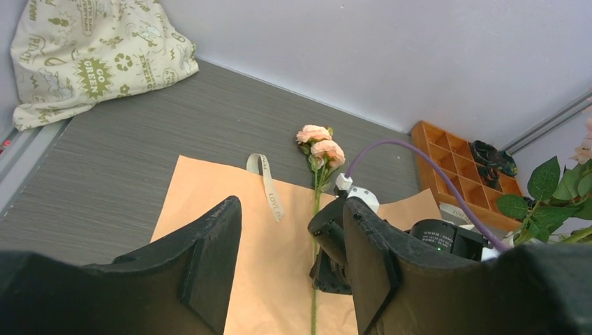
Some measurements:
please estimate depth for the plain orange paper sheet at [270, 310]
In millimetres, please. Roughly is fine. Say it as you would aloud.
four hundred fifty-five millimetres
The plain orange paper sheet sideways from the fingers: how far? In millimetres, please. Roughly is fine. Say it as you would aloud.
thirty-six millimetres left
